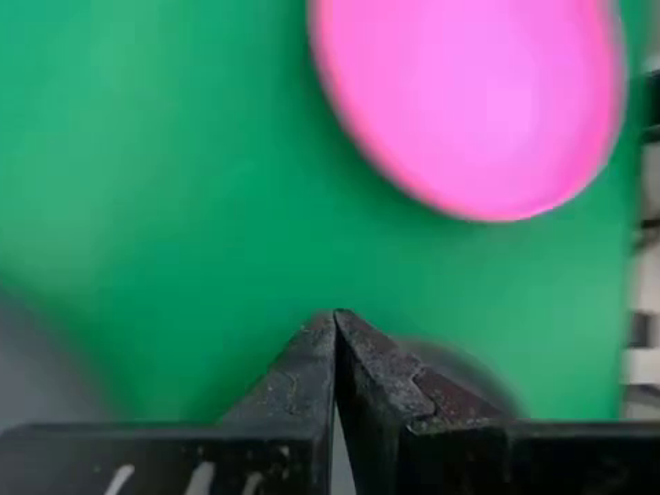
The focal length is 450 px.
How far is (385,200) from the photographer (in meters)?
0.24

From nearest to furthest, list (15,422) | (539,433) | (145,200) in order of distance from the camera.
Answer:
(539,433)
(15,422)
(145,200)

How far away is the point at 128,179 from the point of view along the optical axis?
0.599 ft

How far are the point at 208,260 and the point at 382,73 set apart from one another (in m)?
0.14

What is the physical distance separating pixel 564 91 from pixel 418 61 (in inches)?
4.00

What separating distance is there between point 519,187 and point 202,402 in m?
0.21

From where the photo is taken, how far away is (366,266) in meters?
0.23

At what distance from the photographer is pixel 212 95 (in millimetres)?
203

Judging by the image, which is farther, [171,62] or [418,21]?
[418,21]

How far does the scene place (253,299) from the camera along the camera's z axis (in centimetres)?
20.2

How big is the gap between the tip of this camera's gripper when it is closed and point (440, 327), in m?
0.15

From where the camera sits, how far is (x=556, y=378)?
0.923 feet

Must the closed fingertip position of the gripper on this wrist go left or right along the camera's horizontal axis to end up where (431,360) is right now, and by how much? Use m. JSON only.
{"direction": "right", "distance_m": 0.053}

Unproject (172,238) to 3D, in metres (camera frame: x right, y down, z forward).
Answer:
(-0.069, -0.004, 0.189)

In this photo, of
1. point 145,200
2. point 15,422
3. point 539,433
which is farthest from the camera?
point 145,200

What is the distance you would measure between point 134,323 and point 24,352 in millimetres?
40

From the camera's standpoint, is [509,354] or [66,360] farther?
[509,354]

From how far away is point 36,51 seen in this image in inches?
6.77

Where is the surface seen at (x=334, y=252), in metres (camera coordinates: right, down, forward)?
(0.002, 0.002, 0.223)

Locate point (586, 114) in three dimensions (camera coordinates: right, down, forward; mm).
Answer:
(161, -84, 294)

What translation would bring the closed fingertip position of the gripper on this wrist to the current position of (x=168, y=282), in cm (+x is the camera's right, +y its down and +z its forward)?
(-7.0, -0.5, 7.6)

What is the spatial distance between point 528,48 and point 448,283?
0.541ft

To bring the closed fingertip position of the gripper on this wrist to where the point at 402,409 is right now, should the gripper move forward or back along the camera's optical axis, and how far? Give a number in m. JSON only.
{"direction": "back", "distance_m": 0.050}

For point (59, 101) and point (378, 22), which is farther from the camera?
point (378, 22)

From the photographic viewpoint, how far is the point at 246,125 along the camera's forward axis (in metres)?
0.21

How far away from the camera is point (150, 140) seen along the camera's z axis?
0.19 m
